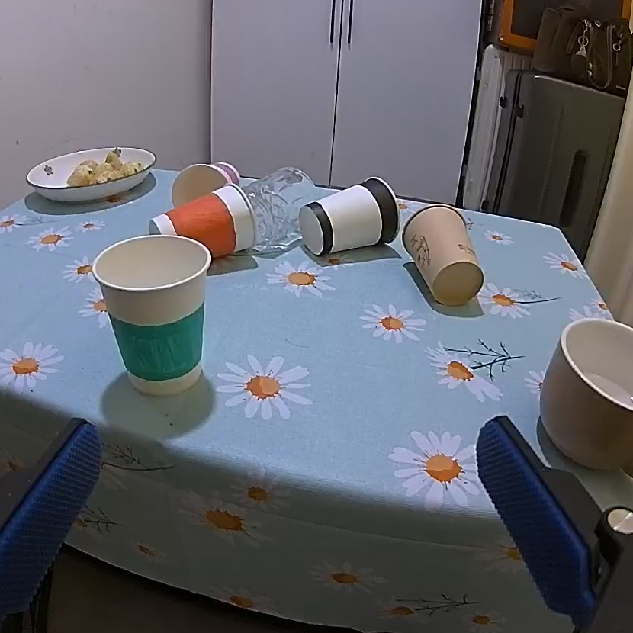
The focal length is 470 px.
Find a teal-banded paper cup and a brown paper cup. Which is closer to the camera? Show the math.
Teal-banded paper cup: at (166, 300), depth: about 26.0 cm
Brown paper cup: at (433, 238), depth: about 41.8 cm
Comparison: 26.0 < 41.8
Closer to the camera: teal-banded paper cup
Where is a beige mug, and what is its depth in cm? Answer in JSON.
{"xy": [606, 416], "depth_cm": 21.6}
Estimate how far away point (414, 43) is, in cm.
145.0
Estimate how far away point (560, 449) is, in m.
0.25
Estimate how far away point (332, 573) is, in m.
0.29
